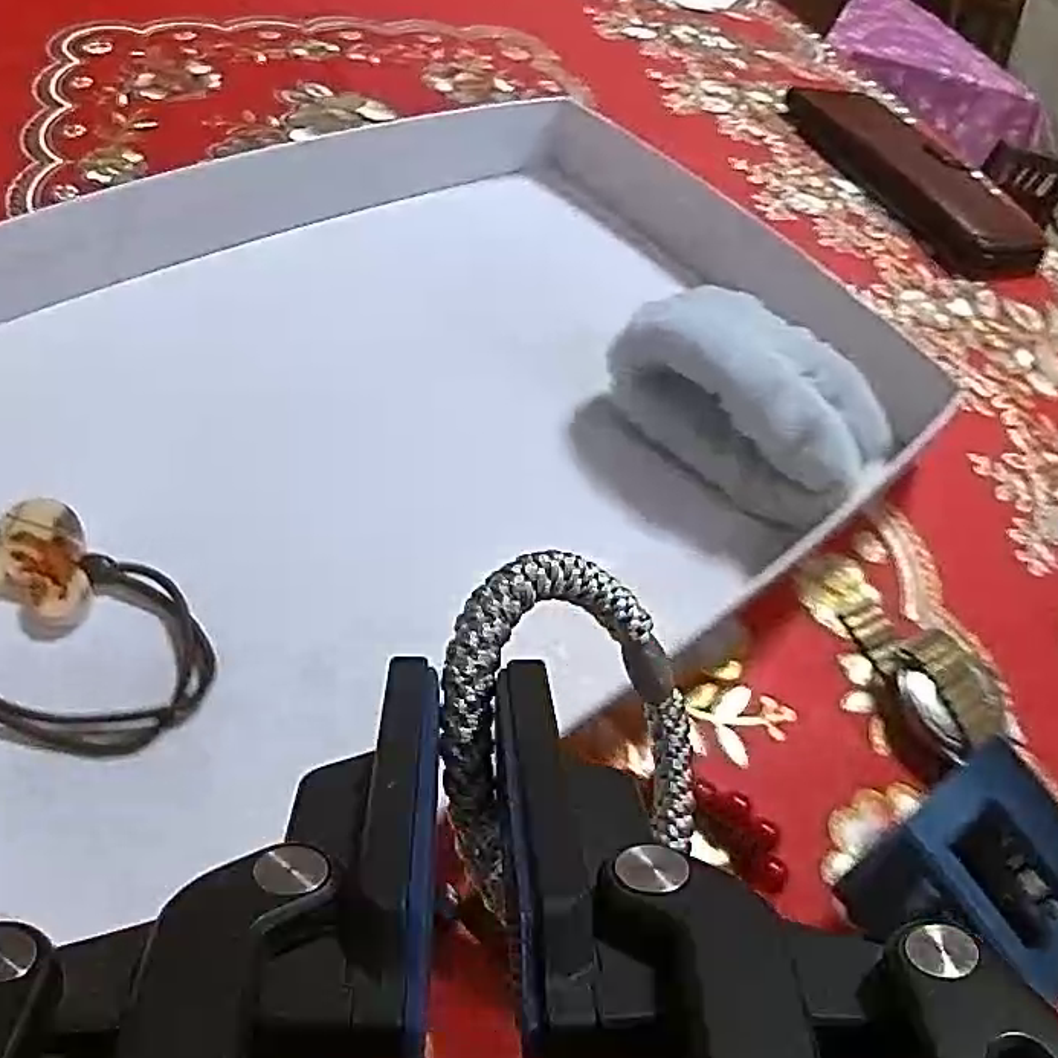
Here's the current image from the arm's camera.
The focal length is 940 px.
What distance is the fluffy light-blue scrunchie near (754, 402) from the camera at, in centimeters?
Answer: 25.2 cm from the camera.
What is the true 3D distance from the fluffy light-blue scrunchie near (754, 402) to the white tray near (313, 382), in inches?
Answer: About 5.0 in.
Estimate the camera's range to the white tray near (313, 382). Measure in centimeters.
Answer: I'd estimate 27.8 cm.
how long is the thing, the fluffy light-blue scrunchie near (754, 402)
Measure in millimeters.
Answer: Approximately 79 mm.
